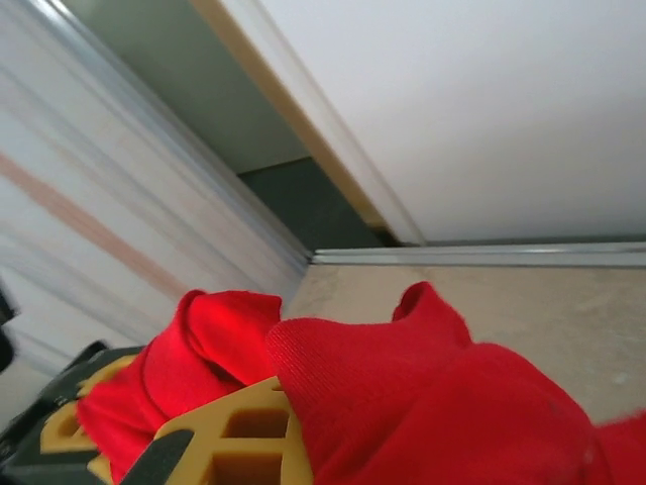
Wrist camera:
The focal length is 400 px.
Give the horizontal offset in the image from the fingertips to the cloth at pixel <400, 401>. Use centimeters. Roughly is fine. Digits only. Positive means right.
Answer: +1
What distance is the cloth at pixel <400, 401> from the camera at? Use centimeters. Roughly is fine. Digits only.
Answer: 6
